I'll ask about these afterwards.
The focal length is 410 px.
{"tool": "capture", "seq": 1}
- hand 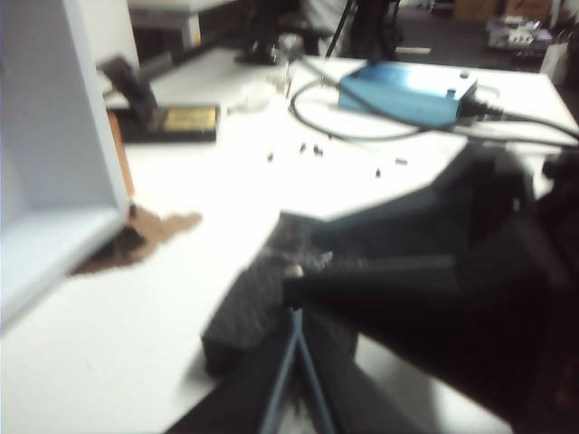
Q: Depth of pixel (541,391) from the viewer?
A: about 10.2 centimeters
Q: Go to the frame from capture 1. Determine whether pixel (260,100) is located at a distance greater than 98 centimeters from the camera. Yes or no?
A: no
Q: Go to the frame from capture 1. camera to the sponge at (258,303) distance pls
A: about 19.9 centimeters
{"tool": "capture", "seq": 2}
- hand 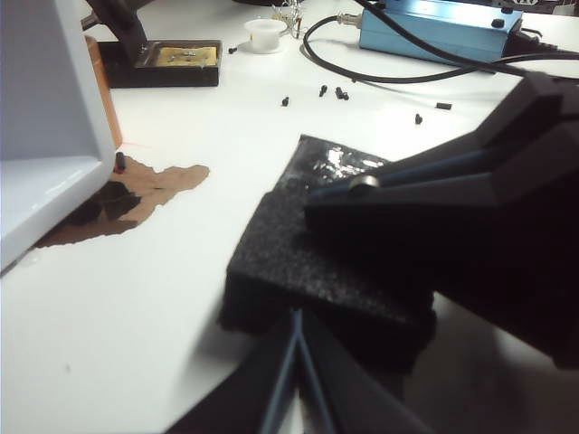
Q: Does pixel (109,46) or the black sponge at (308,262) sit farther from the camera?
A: pixel (109,46)
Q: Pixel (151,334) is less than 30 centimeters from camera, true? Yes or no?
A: yes
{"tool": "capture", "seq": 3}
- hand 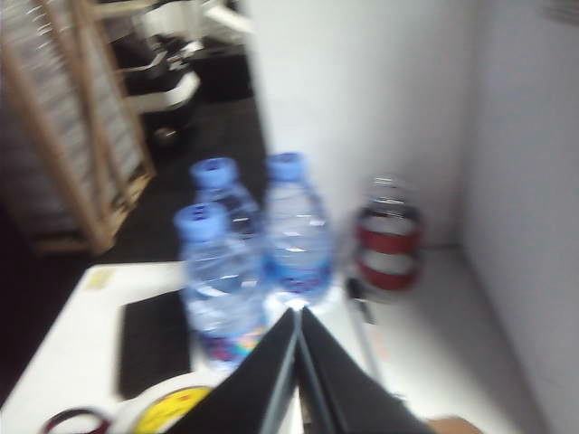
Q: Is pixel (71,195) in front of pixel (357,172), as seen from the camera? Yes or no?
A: no
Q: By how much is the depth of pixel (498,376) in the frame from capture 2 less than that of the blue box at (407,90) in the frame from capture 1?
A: 29.5 centimeters
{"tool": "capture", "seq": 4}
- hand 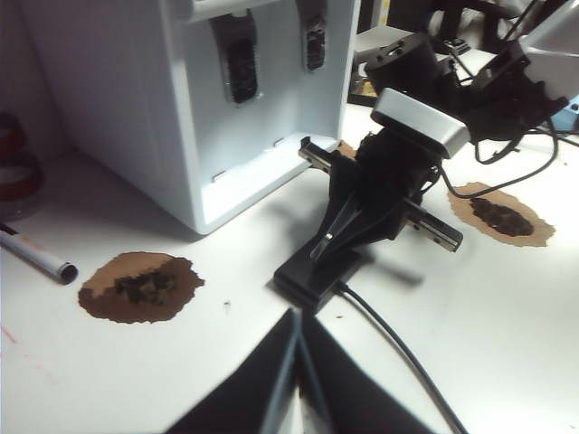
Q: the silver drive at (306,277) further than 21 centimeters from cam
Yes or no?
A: yes
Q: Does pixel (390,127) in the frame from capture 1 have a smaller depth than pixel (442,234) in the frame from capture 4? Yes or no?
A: no
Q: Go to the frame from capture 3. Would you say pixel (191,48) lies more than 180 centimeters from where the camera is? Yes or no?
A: yes
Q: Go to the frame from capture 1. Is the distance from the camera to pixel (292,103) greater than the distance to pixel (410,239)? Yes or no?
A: yes
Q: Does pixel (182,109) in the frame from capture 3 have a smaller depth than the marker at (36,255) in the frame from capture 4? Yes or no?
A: no
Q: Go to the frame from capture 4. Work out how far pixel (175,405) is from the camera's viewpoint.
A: about 31.0 centimeters
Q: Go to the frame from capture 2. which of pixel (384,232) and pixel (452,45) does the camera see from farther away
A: pixel (452,45)
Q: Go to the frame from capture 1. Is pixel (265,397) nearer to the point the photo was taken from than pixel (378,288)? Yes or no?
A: yes
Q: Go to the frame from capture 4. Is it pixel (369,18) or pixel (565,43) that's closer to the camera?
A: pixel (565,43)
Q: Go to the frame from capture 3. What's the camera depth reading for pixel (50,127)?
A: about 156.1 centimeters
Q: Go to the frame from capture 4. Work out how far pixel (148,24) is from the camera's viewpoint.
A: about 29.7 centimeters
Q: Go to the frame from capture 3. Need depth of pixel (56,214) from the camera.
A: about 175.1 centimeters
